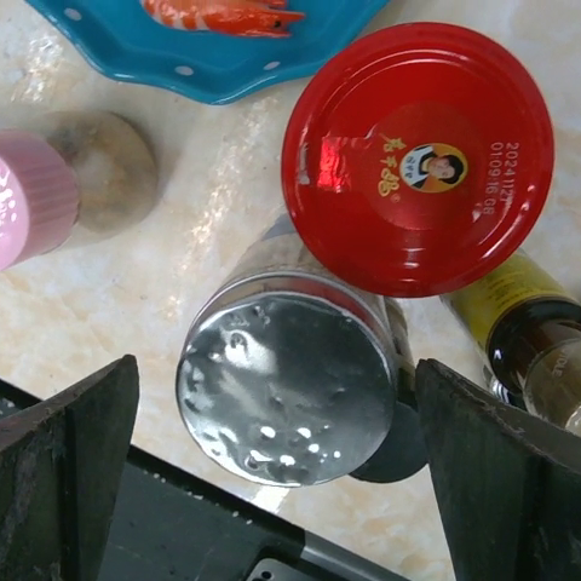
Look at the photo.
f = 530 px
### To bring the bottle at pixel (9,193) within the gripper's grasp, should the gripper travel toward the camera image's left side?
yes

### Which way, right or left, is the wrong direction to pan the camera to centre the red-lidded jar at pixel (419,142)?
left

### To set a block down between the red-lidded jar at pixel (419,142) and the bottle at pixel (9,193) in the image, which side of the bottle at pixel (9,193) should it go on, right or left?
right

